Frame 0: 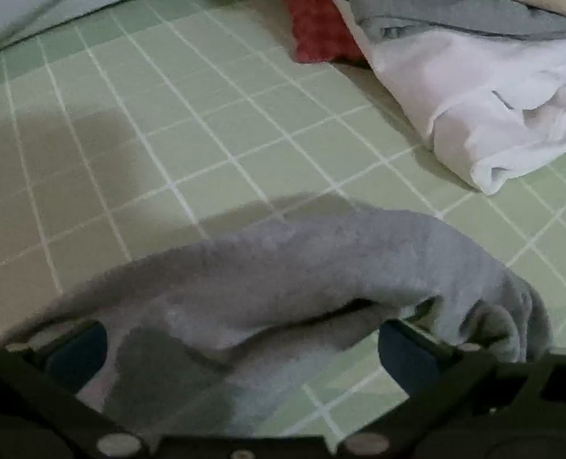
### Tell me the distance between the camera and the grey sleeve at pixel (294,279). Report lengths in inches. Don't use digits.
six inches

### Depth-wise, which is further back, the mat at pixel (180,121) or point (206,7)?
point (206,7)

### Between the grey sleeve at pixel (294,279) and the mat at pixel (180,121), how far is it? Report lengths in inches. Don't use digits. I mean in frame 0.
six inches

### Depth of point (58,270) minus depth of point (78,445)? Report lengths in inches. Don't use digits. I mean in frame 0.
five inches

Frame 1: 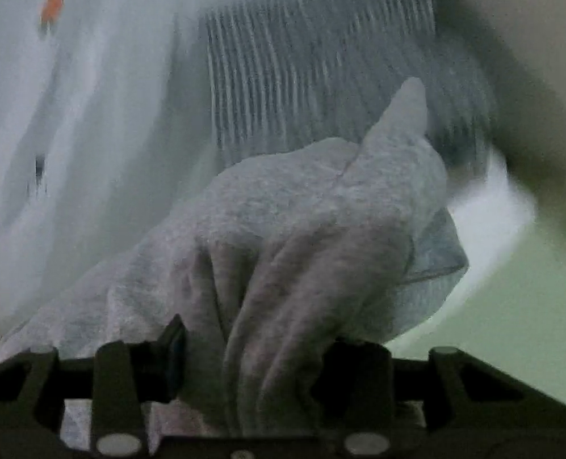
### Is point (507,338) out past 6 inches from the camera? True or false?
true

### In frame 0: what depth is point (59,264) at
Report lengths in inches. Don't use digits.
seven inches

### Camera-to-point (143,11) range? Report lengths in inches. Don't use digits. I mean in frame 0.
fourteen inches

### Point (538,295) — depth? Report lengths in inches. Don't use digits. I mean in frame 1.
fourteen inches

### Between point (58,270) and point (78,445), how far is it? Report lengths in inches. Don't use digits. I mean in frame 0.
six inches

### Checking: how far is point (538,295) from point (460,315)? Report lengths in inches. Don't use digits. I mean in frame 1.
three inches

